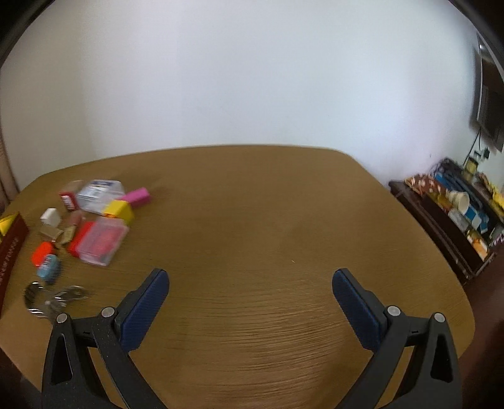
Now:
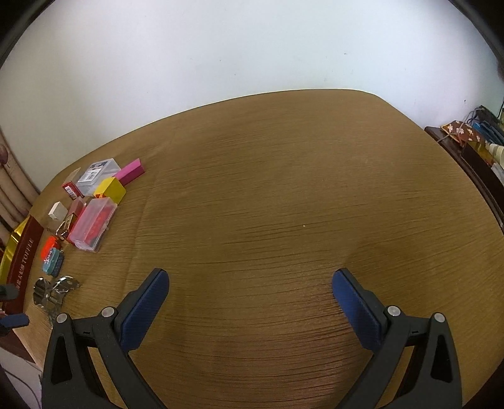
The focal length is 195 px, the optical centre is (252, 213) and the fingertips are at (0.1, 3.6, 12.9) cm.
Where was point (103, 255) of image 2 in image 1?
[114, 271]
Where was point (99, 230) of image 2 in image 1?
[110, 248]
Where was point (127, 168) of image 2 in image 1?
[134, 194]
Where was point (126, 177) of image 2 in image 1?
[135, 202]
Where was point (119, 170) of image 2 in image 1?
[125, 194]
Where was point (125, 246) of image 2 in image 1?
[138, 266]
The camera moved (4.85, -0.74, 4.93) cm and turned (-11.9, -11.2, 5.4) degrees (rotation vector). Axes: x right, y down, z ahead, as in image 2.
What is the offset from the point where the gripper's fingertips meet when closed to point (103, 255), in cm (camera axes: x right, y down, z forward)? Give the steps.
Same point in image 1: (114, 271)
Lens distortion: too large to triangulate
Depth by eye: about 16.7 cm
Right of the camera: about -16.6 cm
Down from the camera: about 4.7 cm
Offset = (right, down, depth) - fingertips = (-16.6, 4.7, 16.7) - (0.1, 3.6, 12.9) = (-16.7, 1.1, 3.8) cm
Between the fingers? no
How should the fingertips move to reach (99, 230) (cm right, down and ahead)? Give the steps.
Same point in image 1: (110, 248)
Lens distortion: too large to triangulate
Depth by eye: about 17.7 cm
Right of the camera: about -18.0 cm
Down from the camera: about 2.1 cm
Offset = (right, down, depth) - fingertips = (-18.0, 2.1, 17.7) - (0.1, 3.6, 12.9) = (-18.1, -1.5, 4.8) cm
Between the fingers? no
